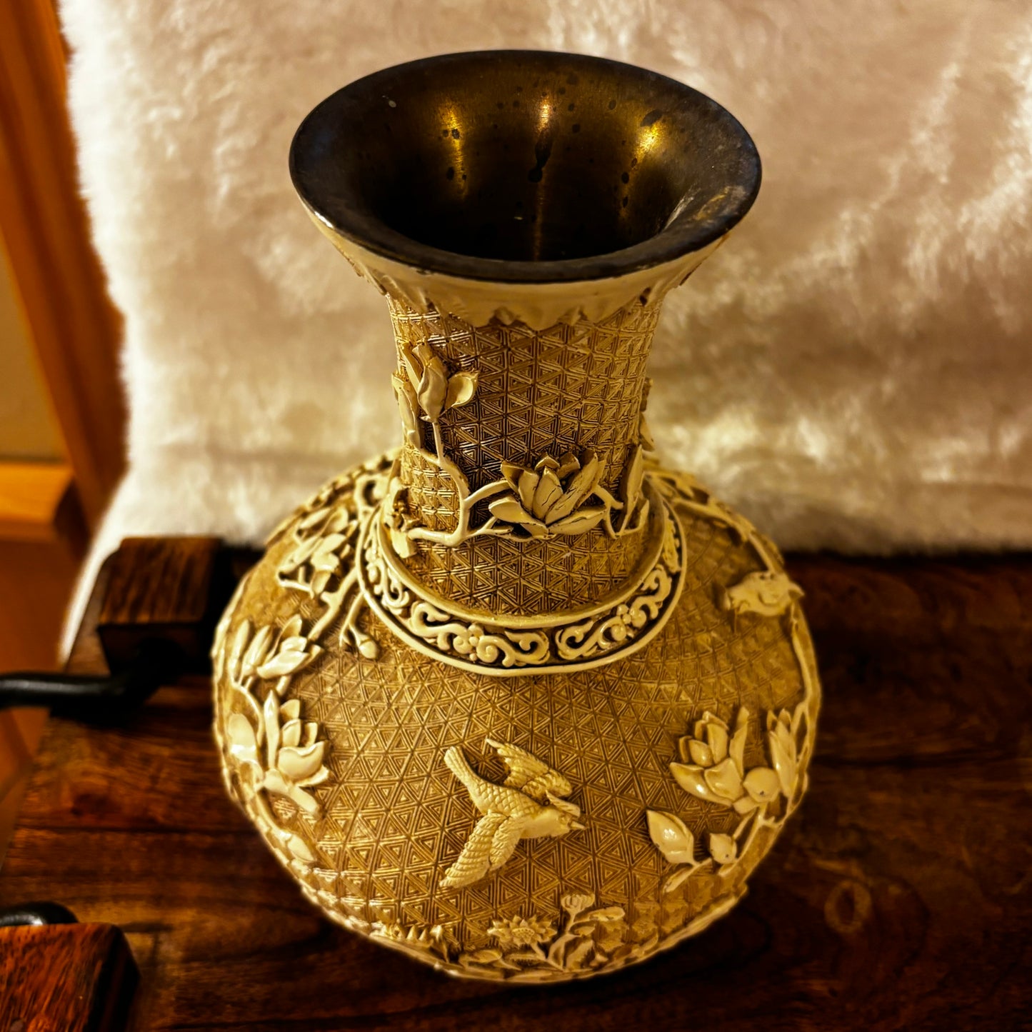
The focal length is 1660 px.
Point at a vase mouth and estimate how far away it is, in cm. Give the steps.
Location: (525, 166)
Opposite edges: (290, 162), (756, 174)
Span in the image = sqrt((756 - 290)^2 + (174 - 162)^2) = 466 px
True span: about 10.1 cm
Distance from the camera = focal length * true span / span in the image = 1660 * 10.1 / 466 = 36.0 cm
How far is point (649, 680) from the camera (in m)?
0.368
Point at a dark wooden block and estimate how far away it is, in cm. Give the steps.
Location: (162, 598)
Opposite edges: (103, 649), (220, 547)
Span in the image = sqrt((220 - 103)^2 + (649 - 547)^2) = 155 px
True span: about 4.6 cm
Distance from the camera = focal length * true span / span in the image = 1660 * 4.6 / 155 = 49.3 cm
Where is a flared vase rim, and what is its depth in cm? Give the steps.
Location: (512, 271)
Opposite edges: (293, 173), (755, 193)
Span in the image = sqrt((755 - 293)^2 + (193 - 173)^2) = 462 px
True span: about 8.9 cm
Distance from the camera = focal length * true span / span in the image = 1660 * 8.9 / 462 = 32.0 cm
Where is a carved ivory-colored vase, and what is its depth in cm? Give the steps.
Location: (517, 543)
Opposite edges: (517, 976), (524, 51)
Span in the image = sqrt((524 - 517)^2 + (976 - 51)^2) = 925 px
True span: about 20.1 cm
Distance from the camera = focal length * true span / span in the image = 1660 * 20.1 / 925 = 36.1 cm
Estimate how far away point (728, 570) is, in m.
0.397
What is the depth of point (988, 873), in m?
0.445
